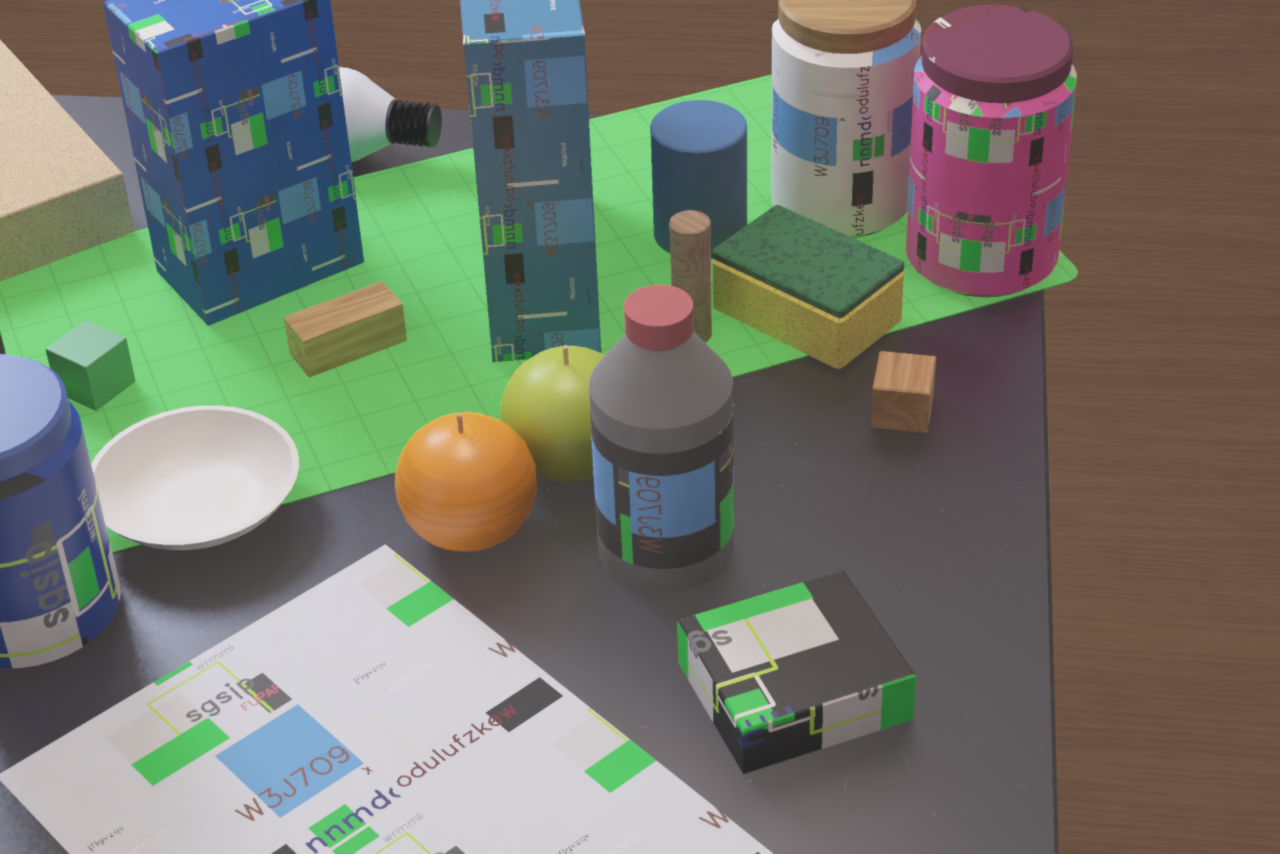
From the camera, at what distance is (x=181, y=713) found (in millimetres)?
1032

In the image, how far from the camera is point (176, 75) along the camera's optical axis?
1155 millimetres

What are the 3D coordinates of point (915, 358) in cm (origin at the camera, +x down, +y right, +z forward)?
(-3.4, 13.7, 116.8)

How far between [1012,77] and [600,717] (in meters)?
0.386

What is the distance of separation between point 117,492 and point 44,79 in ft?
5.913

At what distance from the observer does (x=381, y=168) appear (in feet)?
4.471

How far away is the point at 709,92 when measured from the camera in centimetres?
141.4

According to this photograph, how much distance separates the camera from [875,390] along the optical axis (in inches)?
45.37

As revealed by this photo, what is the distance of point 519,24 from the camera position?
3.632ft

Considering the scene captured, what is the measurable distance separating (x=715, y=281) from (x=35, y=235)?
0.374 metres

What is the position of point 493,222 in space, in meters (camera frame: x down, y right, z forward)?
(-0.101, -0.072, 1.161)

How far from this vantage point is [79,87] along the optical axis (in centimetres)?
279.9

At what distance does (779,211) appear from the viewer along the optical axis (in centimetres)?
124.6

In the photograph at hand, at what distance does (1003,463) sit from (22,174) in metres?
0.561

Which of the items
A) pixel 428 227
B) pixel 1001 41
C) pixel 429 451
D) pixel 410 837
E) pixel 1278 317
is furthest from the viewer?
pixel 1278 317

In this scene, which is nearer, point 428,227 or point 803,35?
point 803,35

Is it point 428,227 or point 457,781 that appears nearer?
point 457,781
